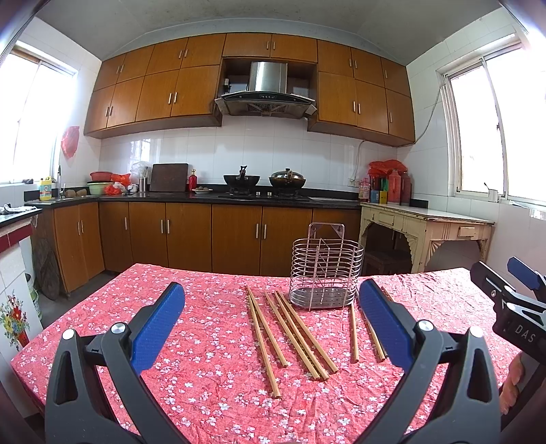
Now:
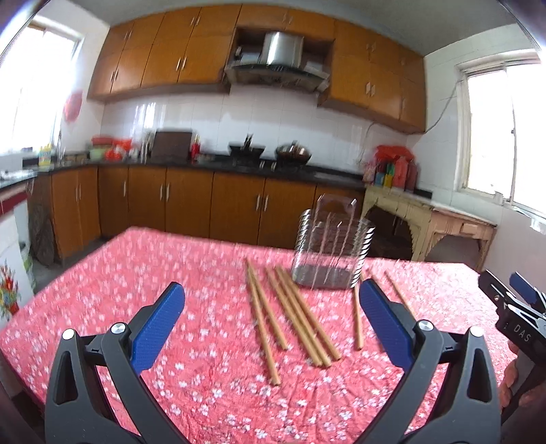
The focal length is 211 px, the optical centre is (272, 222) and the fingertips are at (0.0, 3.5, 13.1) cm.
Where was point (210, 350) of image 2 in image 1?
[216, 370]
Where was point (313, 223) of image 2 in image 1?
[307, 248]
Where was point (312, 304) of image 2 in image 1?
[310, 324]
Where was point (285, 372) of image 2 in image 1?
[286, 386]
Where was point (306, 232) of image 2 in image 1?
[300, 257]
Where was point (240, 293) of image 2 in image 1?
[241, 318]
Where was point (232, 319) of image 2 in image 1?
[235, 342]
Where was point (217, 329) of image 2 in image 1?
[221, 352]
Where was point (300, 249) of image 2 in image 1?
[295, 273]
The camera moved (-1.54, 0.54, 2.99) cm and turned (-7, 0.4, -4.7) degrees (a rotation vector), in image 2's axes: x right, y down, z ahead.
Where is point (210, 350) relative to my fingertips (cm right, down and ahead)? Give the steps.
Same point in image 1: (216, 370)
Lens distortion: too large to triangulate
Depth ≈ 21.5 cm
Right of the camera ≈ -7.6 cm
Down from the camera ≈ 15.6 cm
From the fingertips = (right, down, depth) - fingertips = (-7.6, 15.6, 21.5) - (0.0, 3.5, 13.1) = (-7.6, 12.1, 8.4) cm
Between the fingers? no
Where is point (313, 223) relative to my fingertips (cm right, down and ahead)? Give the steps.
Same point in image 1: (307, 248)
Lens distortion: small
Corrected for the turn = (307, 248) rotated by (7, -0.4, 4.7) degrees = (304, 225)
Parallax in x = 304 - 313 = -9 px, too small to triangulate
Depth ≈ 38.3 cm
Right of the camera = (x - centre x) * depth / focal length = (313 - 272) * 38.3 / 211 = 7.4 cm
Down from the camera = (y - centre y) * depth / focal length = (223 - 222) * 38.3 / 211 = 0.2 cm
From the fingertips = (right, down, depth) - fingertips = (7.4, 0.2, 38.3) - (0.0, 3.5, 13.1) = (7.4, -3.3, 25.2) cm
Between the fingers? no
